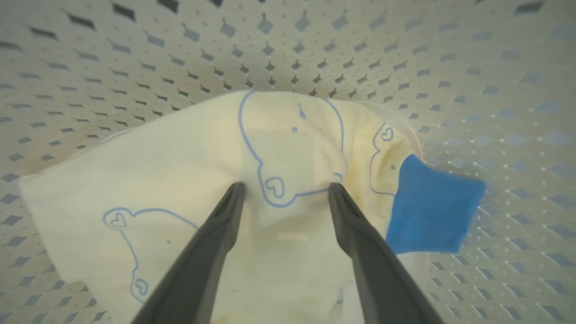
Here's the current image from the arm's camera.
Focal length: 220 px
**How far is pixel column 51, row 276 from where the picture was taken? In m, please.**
0.131 metres

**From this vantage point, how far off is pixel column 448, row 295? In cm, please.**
18.5 centimetres

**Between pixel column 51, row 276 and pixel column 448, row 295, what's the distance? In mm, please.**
297 millimetres

